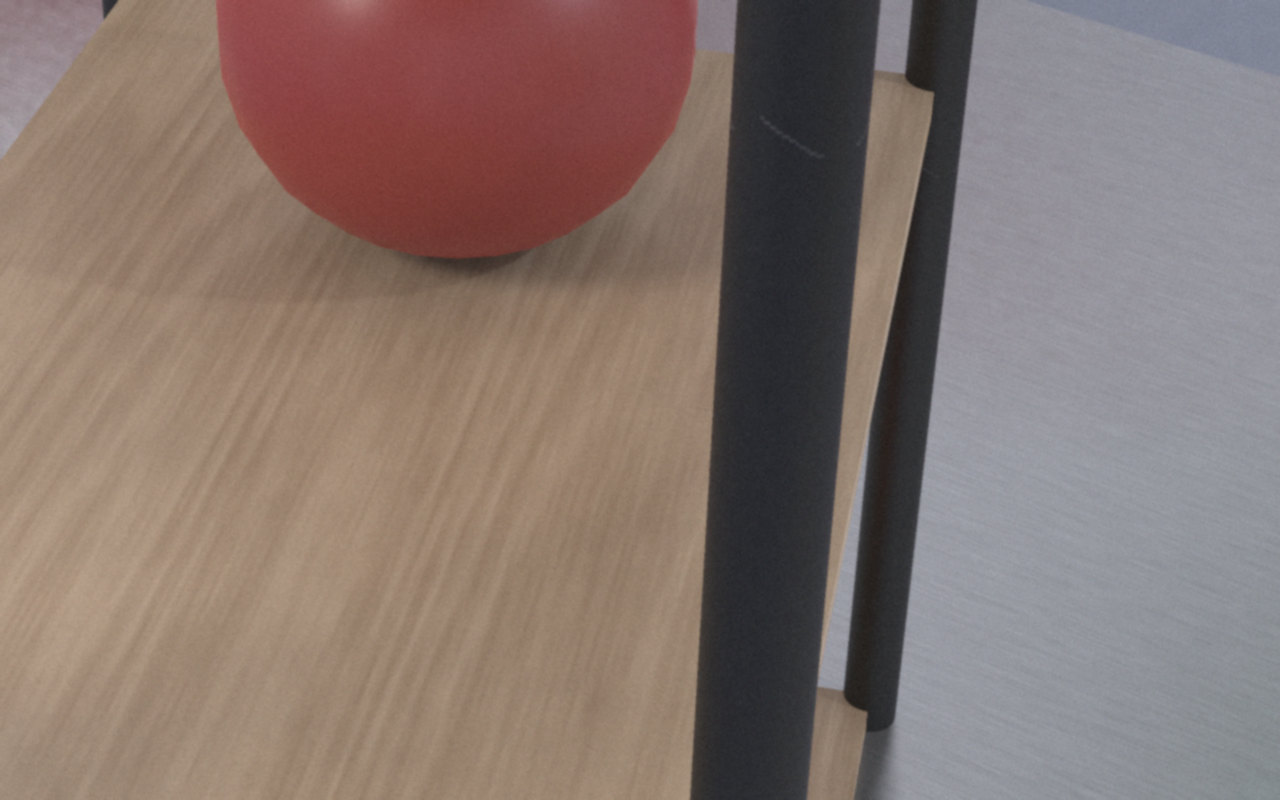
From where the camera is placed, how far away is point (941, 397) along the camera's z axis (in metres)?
0.748

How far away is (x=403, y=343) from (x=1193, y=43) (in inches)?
70.62

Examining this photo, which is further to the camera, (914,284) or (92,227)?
(914,284)

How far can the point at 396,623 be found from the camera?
406mm

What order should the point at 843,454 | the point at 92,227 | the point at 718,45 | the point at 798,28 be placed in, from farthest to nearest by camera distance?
the point at 718,45
the point at 92,227
the point at 843,454
the point at 798,28

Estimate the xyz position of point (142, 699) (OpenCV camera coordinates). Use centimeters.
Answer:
(-7.0, 4.2, 39.0)

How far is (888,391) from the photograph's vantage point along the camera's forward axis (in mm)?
584

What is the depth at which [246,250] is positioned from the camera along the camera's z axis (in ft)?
1.597

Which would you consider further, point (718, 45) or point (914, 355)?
point (718, 45)

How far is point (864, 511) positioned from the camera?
606 mm

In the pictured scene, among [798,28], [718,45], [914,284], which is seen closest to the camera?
[798,28]

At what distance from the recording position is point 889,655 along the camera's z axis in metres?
0.625

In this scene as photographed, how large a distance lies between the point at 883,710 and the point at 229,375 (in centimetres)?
23.0

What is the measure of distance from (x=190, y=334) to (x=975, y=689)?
0.834ft

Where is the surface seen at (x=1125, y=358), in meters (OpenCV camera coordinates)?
(0.134, -0.011, 0.766)

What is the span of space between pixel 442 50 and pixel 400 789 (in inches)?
4.86

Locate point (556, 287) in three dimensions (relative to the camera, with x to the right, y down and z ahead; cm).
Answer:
(-1.4, -1.9, 48.0)

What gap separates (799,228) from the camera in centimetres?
24.9

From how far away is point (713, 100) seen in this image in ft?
1.758

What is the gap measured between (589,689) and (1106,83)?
54.3 cm

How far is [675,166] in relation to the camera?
1.690ft

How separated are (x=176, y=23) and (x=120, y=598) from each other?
180 mm

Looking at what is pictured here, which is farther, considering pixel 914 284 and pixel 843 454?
pixel 914 284
